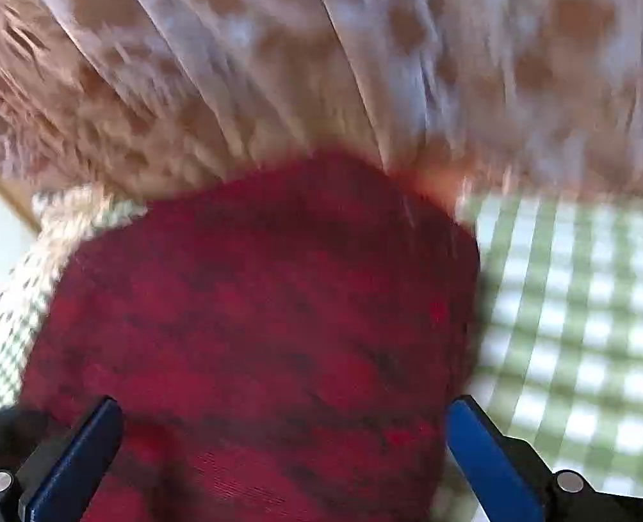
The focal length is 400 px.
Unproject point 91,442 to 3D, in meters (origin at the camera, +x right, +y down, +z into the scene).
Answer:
(-0.058, 0.046, 0.080)

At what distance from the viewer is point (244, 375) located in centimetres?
12.0

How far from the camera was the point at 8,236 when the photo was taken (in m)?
1.329

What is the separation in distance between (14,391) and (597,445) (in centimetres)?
59.7

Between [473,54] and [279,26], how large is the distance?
0.129 meters

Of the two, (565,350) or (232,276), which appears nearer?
(232,276)

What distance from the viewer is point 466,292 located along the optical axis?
0.522 feet

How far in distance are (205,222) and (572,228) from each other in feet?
0.754

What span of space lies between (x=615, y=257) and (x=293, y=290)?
8.16 inches

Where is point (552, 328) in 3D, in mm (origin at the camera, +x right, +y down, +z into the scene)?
(128, 34, 189)

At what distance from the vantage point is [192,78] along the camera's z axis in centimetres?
28.9

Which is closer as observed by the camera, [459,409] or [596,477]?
[459,409]

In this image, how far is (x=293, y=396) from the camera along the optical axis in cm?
11.4

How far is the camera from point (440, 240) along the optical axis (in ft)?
0.545

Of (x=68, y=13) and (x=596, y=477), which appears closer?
(x=596, y=477)

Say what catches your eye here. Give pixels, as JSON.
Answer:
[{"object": "checked cloth", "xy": [638, 348]}]

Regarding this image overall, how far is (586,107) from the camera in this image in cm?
20.5

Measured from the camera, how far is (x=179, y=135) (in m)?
0.366
